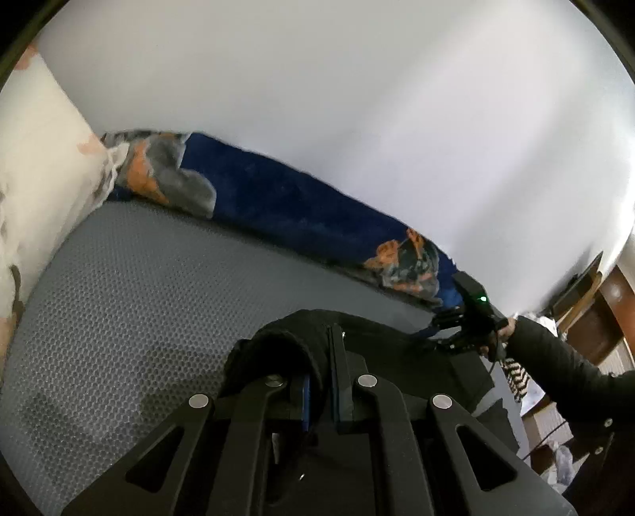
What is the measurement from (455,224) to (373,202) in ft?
0.80

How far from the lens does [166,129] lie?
27.3 cm

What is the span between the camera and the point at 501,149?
1.293 ft

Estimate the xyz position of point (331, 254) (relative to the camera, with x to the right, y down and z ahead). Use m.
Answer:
(0.019, -0.021, 0.386)

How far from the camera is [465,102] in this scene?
320 millimetres

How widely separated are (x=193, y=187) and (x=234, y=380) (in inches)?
9.59

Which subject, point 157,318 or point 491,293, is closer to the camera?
point 157,318

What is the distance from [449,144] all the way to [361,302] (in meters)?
0.35

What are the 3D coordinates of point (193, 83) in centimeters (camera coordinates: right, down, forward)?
(-17.9, -26.5, 24.2)

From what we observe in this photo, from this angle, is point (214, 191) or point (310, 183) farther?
point (310, 183)

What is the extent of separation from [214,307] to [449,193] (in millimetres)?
493

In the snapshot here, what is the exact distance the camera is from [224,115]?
290 millimetres

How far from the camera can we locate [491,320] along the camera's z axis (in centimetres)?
31.6

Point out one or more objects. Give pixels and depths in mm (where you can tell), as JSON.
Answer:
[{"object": "grey mesh mattress", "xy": [119, 298]}, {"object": "blue blanket", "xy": [286, 199], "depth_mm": 308}, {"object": "white floral pillow", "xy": [40, 167]}]

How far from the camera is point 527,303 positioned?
103.4cm

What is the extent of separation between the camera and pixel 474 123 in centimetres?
35.1

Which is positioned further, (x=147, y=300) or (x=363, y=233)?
(x=363, y=233)

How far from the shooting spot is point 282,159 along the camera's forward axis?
35.9 centimetres
